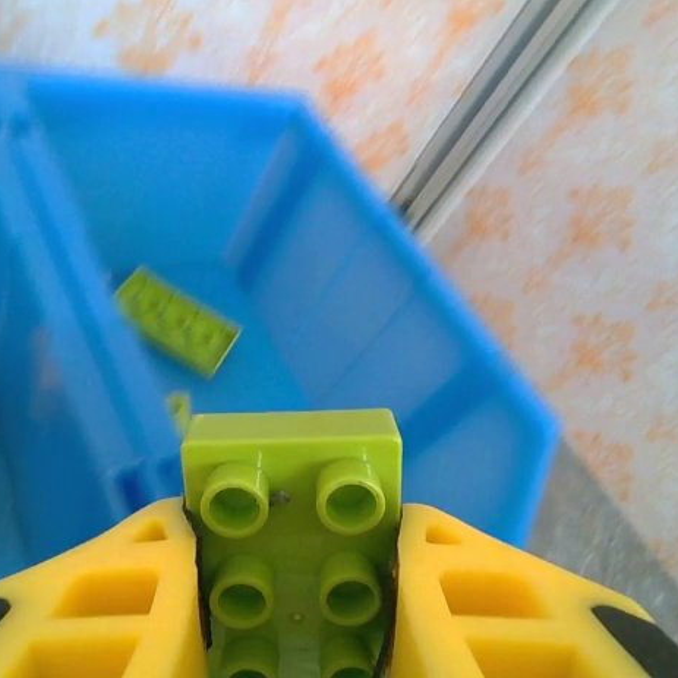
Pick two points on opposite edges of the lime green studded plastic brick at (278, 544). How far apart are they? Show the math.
Real size: about 2.6 cm
Edge pixels: (201, 544), (396, 544)
Size in the image = 396 - 201 = 195 px
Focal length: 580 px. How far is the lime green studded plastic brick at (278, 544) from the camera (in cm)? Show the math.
Depth = focal length * real size / size in the image = 580 * 2.6 / 195 = 7.7 cm
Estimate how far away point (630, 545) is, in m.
0.355
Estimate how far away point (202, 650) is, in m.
0.073
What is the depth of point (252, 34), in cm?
33.2
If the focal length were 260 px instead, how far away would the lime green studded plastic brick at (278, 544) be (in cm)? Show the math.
Depth = focal length * real size / size in the image = 260 * 2.6 / 195 = 3.5 cm
